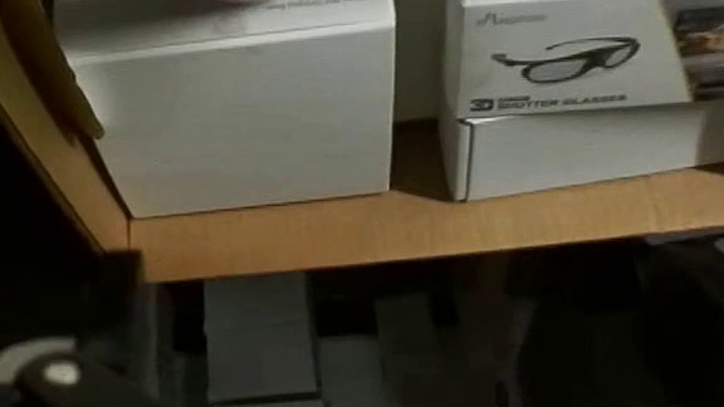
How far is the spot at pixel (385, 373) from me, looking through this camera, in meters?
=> 3.524 meters, roughly.
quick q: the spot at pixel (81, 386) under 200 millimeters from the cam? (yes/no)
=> yes
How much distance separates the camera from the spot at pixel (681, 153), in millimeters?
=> Somewhere near 499 millimeters.
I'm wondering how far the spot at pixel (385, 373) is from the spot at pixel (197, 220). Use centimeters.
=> About 308.8 centimeters apart.
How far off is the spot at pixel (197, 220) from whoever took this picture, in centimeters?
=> 50.6 centimeters from the camera.
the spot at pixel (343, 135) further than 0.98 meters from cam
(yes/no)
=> no
